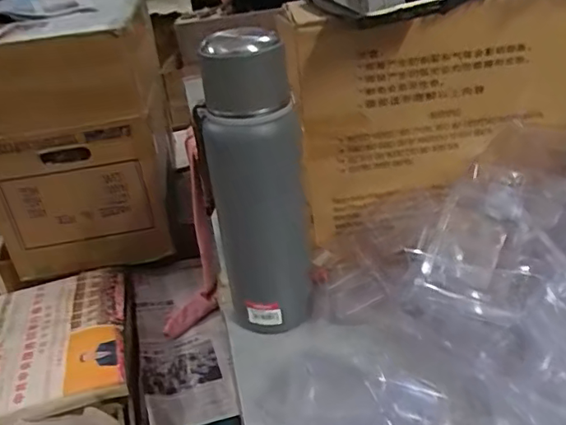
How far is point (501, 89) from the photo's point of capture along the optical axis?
1.766ft

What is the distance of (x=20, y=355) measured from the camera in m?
0.972

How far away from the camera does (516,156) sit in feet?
1.852

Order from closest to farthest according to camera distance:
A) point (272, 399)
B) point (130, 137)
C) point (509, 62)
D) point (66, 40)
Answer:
point (272, 399) < point (509, 62) < point (66, 40) < point (130, 137)

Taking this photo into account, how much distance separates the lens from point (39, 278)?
3.968ft

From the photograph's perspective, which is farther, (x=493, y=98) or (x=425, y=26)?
(x=493, y=98)

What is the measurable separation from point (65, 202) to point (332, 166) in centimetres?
75.1

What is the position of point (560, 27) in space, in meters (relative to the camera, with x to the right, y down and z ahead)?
(0.253, -0.169, 0.505)

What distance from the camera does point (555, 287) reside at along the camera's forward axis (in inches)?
17.20

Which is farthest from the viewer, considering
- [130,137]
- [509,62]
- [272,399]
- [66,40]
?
[130,137]

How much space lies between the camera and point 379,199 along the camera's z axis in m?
0.583

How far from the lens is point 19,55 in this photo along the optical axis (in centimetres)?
98.9

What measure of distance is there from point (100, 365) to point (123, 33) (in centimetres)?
58.3

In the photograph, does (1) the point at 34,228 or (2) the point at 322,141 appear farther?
(1) the point at 34,228

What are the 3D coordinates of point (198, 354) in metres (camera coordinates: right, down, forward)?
(-0.160, 0.269, 1.052)

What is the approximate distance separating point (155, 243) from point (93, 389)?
0.368 metres

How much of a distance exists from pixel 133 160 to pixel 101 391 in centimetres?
44.1

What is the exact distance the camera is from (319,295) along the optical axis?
0.547 m

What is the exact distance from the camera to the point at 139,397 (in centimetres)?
93.0

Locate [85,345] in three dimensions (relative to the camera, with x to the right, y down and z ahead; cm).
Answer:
(-35.3, 23.7, 98.9)

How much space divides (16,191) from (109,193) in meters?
0.178

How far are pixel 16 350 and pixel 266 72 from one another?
0.792 meters

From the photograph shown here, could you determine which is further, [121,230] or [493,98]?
[121,230]
